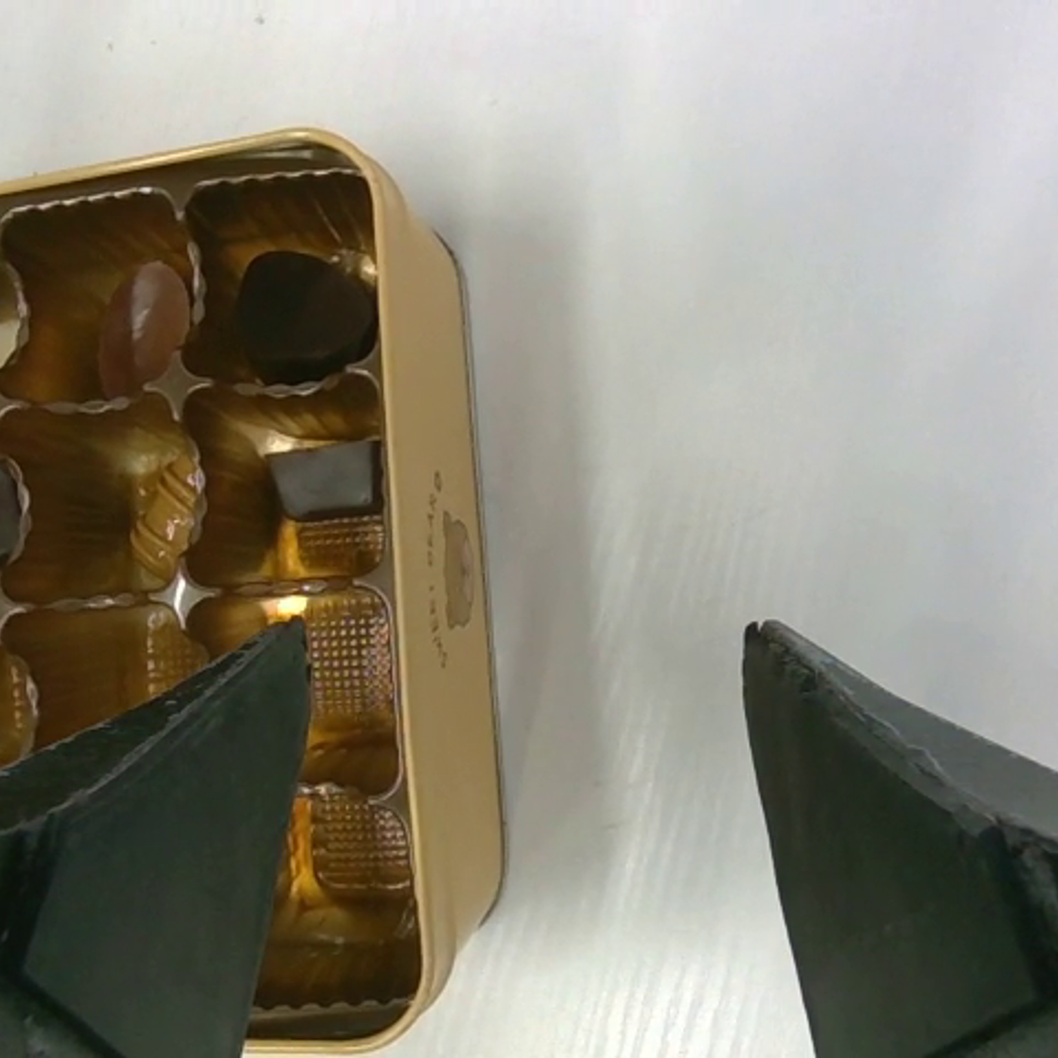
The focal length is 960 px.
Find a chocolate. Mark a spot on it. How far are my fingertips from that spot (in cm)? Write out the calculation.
Where the fingertips would meet: pixel (522, 640), depth ≈ 15.0 cm
Chocolate: pixel (327, 479), depth ≈ 20.8 cm
Forward = object depth - fingertip depth = 20.8 - 15.0 = 5.8 cm
Right of the fingertips ≈ -4.3 cm
Down from the fingertips ≈ -2.8 cm
Straight-line distance = √(forward² + right² + down²) = √(5.8² + (-4.3)² + (-2.8)²) = 7.7 cm
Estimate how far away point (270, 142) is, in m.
0.185
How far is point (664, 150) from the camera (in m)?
0.225
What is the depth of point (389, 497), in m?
0.181
